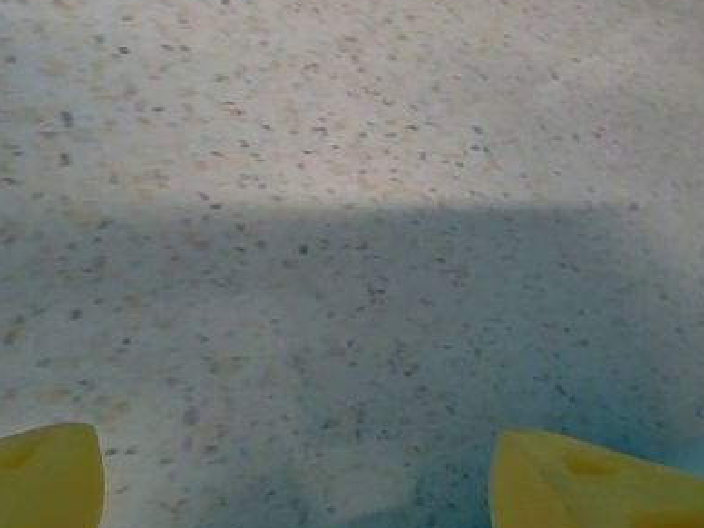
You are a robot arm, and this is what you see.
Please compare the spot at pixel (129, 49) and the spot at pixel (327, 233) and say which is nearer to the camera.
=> the spot at pixel (129, 49)
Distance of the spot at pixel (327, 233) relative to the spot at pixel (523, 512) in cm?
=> 14.7 centimeters
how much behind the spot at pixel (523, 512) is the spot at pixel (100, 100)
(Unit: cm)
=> 9.9 centimeters
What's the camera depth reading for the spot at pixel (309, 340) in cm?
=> 21.0 centimeters
